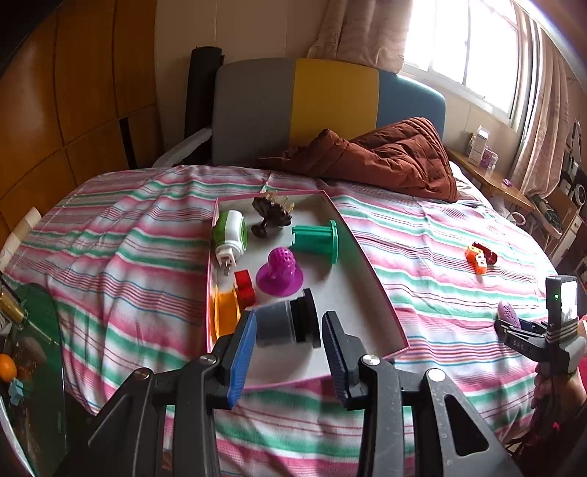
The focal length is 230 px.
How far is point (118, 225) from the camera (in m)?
0.353
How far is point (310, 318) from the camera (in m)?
0.185
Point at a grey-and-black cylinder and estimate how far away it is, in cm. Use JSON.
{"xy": [286, 324], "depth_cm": 18.8}
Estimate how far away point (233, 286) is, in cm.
23.3
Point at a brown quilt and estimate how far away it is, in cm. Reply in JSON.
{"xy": [385, 161], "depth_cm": 44.8}
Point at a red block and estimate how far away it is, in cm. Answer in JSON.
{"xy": [244, 288], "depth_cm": 23.2}
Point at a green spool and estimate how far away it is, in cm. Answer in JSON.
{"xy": [317, 240], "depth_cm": 29.2}
